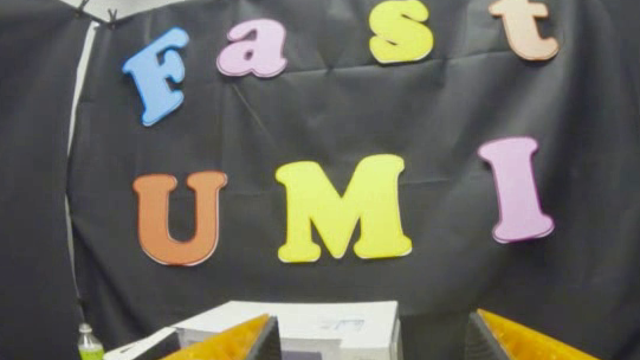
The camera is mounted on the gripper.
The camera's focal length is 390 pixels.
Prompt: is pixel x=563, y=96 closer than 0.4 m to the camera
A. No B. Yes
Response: A

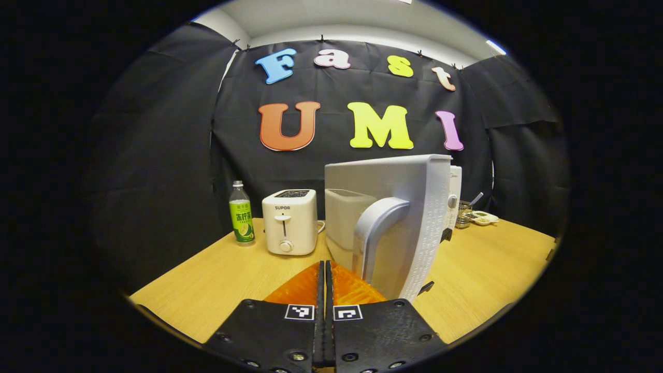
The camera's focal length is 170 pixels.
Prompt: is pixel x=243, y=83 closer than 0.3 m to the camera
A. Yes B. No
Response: B

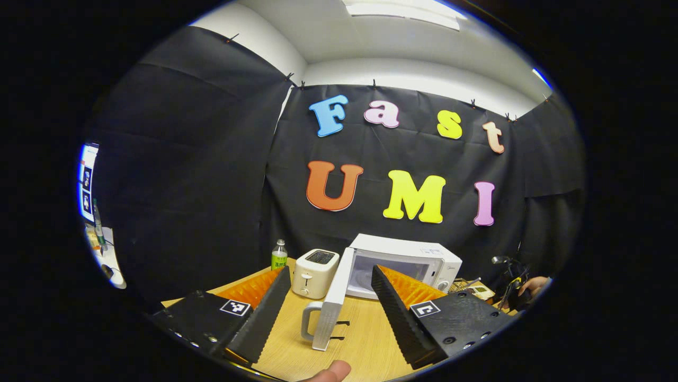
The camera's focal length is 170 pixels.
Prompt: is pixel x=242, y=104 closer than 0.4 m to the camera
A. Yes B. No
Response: B

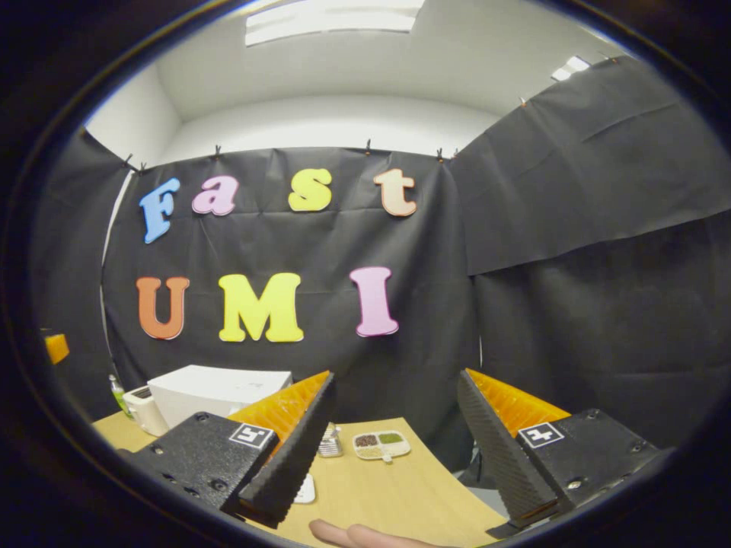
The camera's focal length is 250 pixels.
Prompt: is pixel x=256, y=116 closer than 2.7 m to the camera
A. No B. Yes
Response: B

